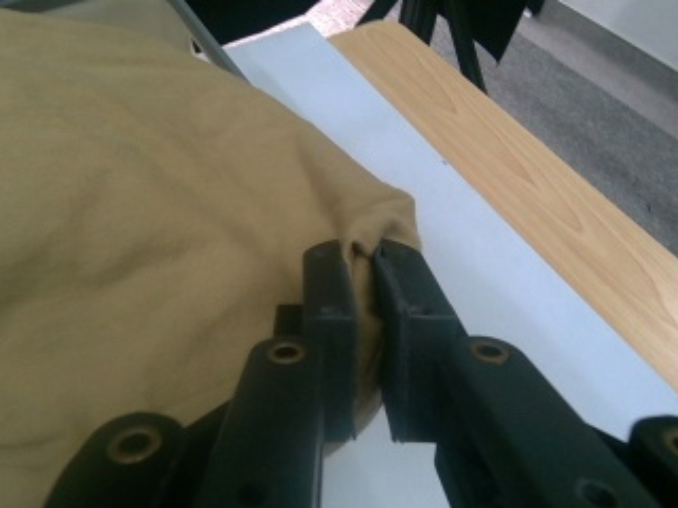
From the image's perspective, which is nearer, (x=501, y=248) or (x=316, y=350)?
(x=316, y=350)

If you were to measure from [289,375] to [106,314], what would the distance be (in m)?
0.108

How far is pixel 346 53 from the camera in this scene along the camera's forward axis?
43.5 centimetres

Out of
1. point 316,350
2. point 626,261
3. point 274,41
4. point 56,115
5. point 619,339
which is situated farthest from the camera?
point 274,41

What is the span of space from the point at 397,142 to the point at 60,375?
27.7 cm

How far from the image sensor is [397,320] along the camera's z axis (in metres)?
0.079

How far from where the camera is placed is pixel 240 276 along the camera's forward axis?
163 millimetres

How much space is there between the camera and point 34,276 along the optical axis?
0.461 feet

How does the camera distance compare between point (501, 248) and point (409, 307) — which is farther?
point (501, 248)

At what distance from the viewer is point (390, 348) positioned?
8.3 cm

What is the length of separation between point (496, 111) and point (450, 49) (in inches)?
48.25

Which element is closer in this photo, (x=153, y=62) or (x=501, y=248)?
(x=153, y=62)

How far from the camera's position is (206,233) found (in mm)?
166

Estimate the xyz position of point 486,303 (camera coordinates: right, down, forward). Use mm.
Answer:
(88, 30, 281)

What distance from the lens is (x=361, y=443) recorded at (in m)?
0.235

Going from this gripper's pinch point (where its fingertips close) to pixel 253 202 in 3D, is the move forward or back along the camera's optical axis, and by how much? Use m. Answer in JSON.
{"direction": "forward", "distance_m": 0.060}

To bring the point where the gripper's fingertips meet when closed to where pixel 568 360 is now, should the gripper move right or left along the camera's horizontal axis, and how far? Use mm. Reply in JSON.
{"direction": "right", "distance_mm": 125}

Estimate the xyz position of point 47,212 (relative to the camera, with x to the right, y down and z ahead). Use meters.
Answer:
(-0.098, -0.014, 0.150)

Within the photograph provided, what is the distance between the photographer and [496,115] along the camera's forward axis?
402 mm

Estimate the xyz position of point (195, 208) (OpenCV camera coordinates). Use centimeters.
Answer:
(-5.3, -1.7, 16.8)

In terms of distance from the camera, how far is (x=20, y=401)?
0.122 metres

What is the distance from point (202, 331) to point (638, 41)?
1718 millimetres

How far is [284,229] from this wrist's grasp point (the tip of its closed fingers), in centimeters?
6.4

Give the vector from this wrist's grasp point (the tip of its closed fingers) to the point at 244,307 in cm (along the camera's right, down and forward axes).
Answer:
(-3.7, 1.3, 4.8)

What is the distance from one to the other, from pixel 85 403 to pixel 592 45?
1.801m

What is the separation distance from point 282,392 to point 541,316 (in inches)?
9.92

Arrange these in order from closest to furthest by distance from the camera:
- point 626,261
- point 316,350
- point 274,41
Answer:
1. point 316,350
2. point 626,261
3. point 274,41
